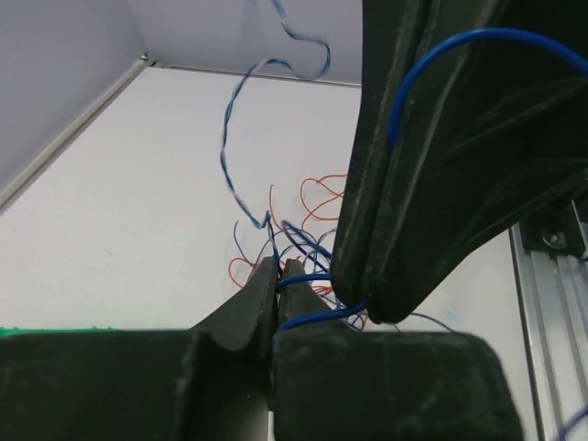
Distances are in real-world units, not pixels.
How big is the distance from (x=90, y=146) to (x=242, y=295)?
626 mm

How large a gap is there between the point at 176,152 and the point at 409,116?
0.57 metres

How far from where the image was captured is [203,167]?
56.6cm

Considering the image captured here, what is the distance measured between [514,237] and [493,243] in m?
0.03

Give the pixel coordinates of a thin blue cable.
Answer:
[224,138]

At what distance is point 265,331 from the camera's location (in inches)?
3.01

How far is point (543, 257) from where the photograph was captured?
17.57 inches

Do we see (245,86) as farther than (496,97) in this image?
Yes

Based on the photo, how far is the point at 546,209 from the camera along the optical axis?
0.48m

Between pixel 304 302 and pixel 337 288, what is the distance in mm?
18

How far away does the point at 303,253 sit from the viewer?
18.06 inches

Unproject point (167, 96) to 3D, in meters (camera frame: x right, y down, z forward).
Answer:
(-0.251, -0.251, 0.696)

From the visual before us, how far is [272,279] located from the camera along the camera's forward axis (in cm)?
11.3

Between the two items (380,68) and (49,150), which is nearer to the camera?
(380,68)

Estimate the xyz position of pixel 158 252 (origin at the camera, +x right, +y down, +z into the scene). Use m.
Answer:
(-0.180, 0.034, 0.467)

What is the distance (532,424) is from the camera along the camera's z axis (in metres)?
0.33

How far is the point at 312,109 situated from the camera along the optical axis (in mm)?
655

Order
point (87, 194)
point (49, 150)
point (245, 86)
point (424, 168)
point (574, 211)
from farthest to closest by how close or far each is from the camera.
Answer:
1. point (245, 86)
2. point (49, 150)
3. point (87, 194)
4. point (574, 211)
5. point (424, 168)
